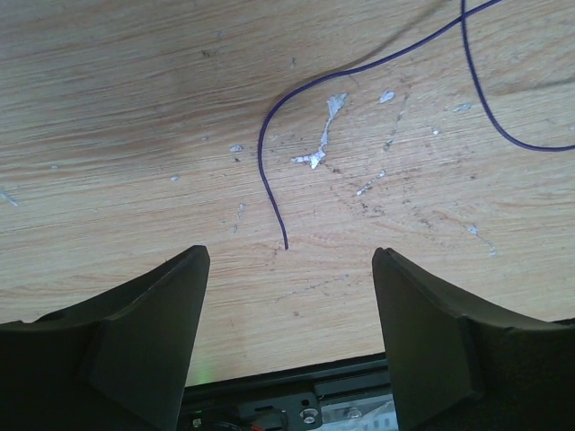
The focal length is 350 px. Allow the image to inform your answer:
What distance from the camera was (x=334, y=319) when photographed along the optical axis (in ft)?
0.84

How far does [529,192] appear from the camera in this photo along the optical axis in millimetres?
204

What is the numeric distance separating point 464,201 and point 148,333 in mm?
184

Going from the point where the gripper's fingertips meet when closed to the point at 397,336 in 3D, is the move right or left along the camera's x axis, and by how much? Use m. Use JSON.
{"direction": "right", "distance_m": 0.041}

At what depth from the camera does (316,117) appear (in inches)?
6.60

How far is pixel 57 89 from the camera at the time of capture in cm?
15.0

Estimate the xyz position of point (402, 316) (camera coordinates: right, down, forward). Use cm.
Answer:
(3.5, 3.0, 10.8)

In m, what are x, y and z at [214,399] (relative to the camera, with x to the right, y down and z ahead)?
(-0.061, 0.153, 0.296)

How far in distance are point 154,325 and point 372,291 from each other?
0.18 metres

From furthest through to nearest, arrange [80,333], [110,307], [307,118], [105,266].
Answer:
[105,266] → [307,118] → [110,307] → [80,333]

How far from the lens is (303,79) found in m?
0.16

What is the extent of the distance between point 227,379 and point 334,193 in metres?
0.19

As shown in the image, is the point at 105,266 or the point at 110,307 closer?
the point at 110,307

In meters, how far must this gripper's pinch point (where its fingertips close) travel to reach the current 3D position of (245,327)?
0.12

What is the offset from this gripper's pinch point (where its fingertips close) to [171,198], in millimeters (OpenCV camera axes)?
(-55, -28, 37)

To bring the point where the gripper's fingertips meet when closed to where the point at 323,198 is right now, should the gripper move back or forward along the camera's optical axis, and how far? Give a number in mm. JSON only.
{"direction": "forward", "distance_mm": 45}

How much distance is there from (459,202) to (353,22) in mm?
118

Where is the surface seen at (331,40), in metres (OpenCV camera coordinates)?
(0.019, -0.075, 0.149)

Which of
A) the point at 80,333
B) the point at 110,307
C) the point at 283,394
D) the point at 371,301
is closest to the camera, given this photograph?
the point at 80,333

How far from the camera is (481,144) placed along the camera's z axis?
18.3 centimetres

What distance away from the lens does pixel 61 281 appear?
0.702ft

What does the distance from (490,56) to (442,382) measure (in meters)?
0.15

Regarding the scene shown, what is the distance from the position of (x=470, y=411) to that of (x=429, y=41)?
143mm

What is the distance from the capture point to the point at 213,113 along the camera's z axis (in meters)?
0.16

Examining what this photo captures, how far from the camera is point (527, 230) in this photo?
0.725ft

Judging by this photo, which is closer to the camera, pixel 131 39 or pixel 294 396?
pixel 131 39
